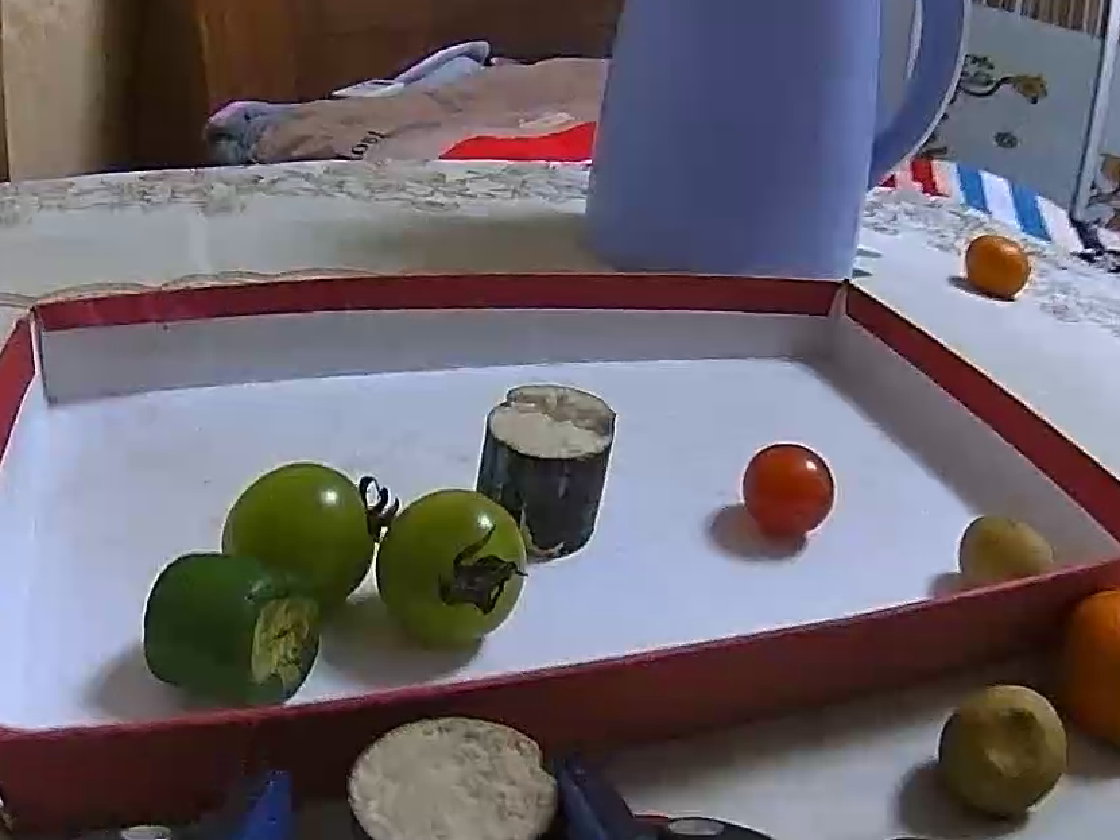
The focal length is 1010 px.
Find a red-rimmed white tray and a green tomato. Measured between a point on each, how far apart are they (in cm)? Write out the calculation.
Red-rimmed white tray: pixel (120, 422), depth ≈ 30.9 cm
Green tomato: pixel (449, 556), depth ≈ 21.4 cm
Gap across the image ≈ 10.9 cm
Depth gap = 30.9 − 21.4 = 9.5 cm
Total distance = √(gap across the image² + depth gap²) = √(10.9² + 9.5²) = 14.5 cm
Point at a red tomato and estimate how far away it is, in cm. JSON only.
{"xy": [786, 483], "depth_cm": 26.6}
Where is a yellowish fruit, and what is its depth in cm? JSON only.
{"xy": [1004, 744], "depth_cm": 18.5}
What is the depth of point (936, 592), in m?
0.261
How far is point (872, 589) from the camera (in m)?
0.260
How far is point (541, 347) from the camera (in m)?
0.359
